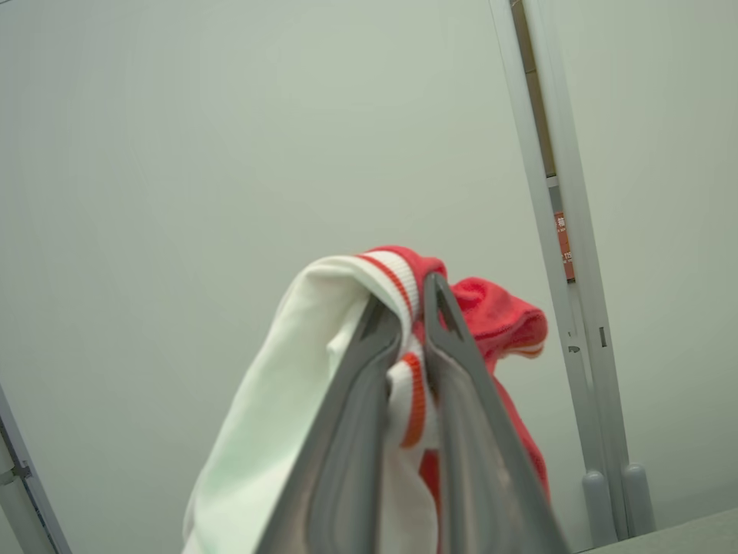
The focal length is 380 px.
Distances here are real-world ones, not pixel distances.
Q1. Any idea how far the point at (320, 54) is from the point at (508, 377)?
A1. About 24 inches apart.

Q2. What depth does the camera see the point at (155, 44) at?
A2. Approximately 23 inches.

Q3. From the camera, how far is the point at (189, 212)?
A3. 24 inches from the camera.

